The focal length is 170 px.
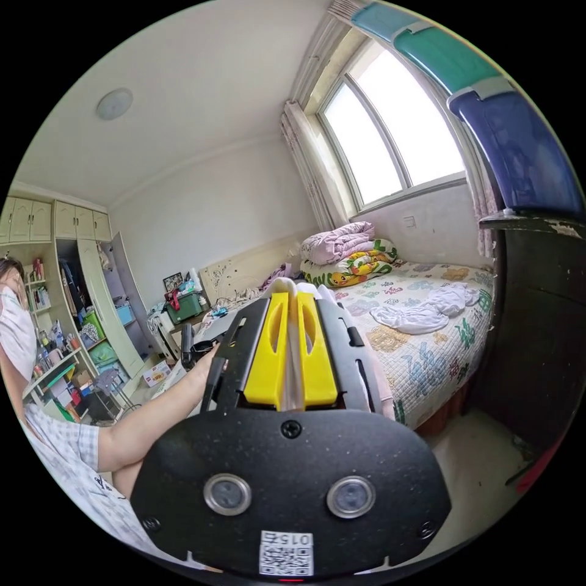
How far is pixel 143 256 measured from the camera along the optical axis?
2239mm

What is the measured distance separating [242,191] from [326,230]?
4.996 feet

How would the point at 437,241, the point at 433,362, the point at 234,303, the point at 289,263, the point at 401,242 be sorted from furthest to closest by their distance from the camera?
the point at 289,263
the point at 234,303
the point at 401,242
the point at 437,241
the point at 433,362

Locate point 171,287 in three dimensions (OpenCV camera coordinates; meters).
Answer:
(-1.983, -0.141, 2.424)

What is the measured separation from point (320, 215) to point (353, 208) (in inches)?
19.98

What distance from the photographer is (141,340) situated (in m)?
2.333

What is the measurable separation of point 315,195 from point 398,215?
1.308 meters

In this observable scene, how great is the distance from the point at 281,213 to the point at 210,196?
121.9 centimetres

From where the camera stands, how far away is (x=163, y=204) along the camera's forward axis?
7.212 feet

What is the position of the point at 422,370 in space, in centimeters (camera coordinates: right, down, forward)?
(41.1, 23.2, 42.5)

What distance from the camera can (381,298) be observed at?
98.9 centimetres

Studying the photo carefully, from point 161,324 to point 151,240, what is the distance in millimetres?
1445

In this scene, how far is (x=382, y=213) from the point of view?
4.681ft

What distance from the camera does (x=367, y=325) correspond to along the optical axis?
30.45 inches

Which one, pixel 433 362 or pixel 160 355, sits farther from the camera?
pixel 160 355

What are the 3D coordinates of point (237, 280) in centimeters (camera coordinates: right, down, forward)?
(-85.9, -25.0, 262.3)

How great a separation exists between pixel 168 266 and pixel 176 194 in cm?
123.3

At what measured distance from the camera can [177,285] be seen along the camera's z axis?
8.029 feet

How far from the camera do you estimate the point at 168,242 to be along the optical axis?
2.328 meters

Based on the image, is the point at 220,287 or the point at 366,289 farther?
the point at 220,287

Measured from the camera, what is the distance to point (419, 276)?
1.052 meters

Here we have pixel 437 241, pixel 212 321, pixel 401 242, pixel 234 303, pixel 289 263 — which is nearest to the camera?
pixel 437 241
